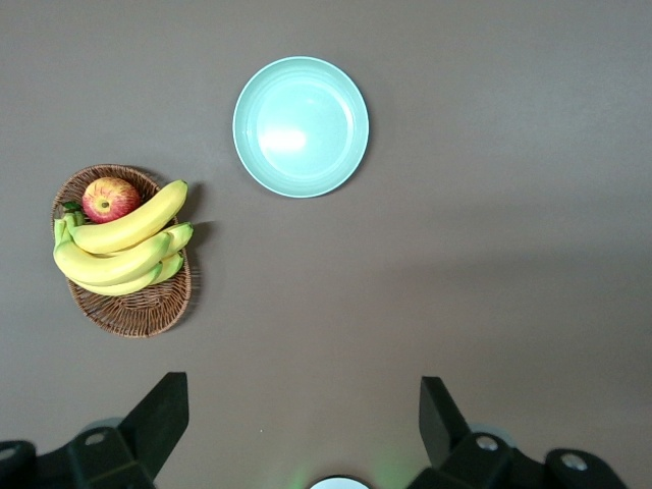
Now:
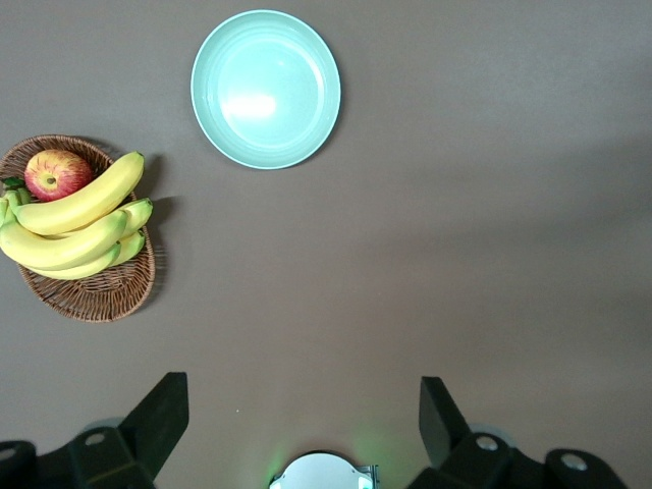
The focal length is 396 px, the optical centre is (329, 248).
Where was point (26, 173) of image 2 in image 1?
[84, 198]
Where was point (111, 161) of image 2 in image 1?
[158, 188]
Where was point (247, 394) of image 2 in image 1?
[270, 414]
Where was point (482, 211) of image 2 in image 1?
[502, 240]
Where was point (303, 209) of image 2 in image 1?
[330, 235]
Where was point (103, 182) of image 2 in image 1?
[150, 207]
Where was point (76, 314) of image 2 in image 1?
[116, 329]
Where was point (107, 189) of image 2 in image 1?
[154, 213]
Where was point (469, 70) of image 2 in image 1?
[488, 109]
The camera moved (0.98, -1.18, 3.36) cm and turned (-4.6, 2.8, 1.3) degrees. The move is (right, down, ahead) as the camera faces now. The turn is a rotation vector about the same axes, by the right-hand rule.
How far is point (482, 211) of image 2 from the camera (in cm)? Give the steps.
Match in image 1: (502, 240)
Lens distortion: small
With the camera's turn undone = (502, 240) rotated by (4.6, -2.8, -1.3) degrees = (480, 205)
Shift in y = 205 - 211 = -6 px, too small to triangulate
Estimated depth: about 58.8 cm
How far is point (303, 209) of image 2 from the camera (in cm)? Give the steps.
Match in image 1: (330, 235)
Lens distortion: small
With the camera's turn undone = (330, 235) rotated by (4.6, -2.8, -1.3) degrees = (310, 203)
Shift in x = 310 - 303 = 7 px, too small to triangulate
Estimated depth: about 58.7 cm
